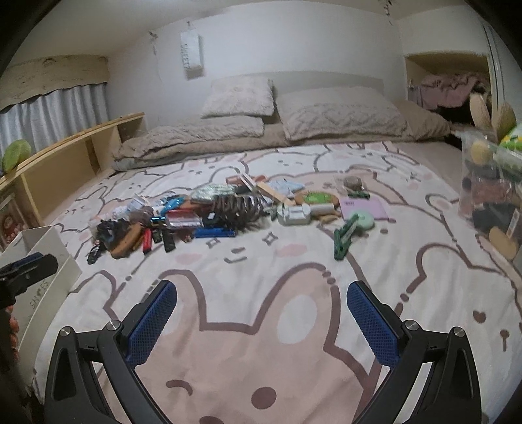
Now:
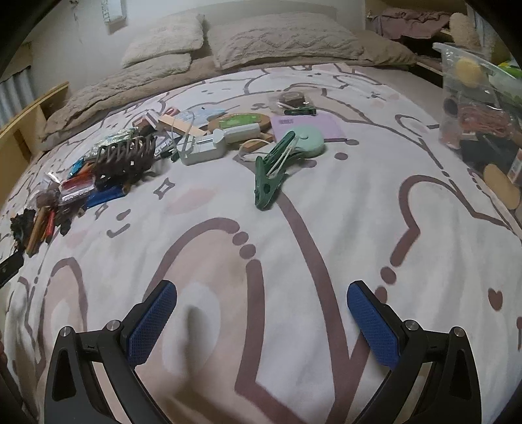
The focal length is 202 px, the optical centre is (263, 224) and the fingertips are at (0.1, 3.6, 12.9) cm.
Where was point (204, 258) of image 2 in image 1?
[306, 283]
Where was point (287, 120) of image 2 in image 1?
[350, 202]
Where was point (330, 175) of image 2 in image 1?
[376, 244]
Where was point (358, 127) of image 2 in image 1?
[397, 208]
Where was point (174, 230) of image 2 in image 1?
[283, 266]
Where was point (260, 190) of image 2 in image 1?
[338, 249]
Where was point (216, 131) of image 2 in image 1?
[304, 205]
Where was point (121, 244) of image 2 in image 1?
[240, 268]
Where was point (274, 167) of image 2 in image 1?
[345, 236]
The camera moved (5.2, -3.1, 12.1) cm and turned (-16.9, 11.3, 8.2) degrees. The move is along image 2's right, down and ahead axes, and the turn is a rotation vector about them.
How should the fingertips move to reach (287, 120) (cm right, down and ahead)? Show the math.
Same point in image 1: (350, 202)
Lens distortion: too large to triangulate
Depth ≈ 25.7 cm
Right of the camera ≈ 3.4 cm
Down from the camera ≈ -14.8 cm
From the fingertips = (right, down, depth) − fingertips = (3.4, -14.8, 25.7) − (0.1, 3.6, 12.9) = (3.3, -18.4, 12.8) cm
If I closed now, would that point be between the fingertips? no
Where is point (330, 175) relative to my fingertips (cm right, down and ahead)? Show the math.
Same point in image 1: (376, 244)
Lens distortion: too large to triangulate
Depth ≈ 18.6 cm
Right of the camera ≈ 6.6 cm
Down from the camera ≈ -4.8 cm
From the fingertips = (right, down, depth) − fingertips = (6.6, -4.8, 18.6) − (0.1, 3.6, 12.9) = (6.5, -8.4, 5.7) cm
If I closed now, would that point be between the fingertips? no
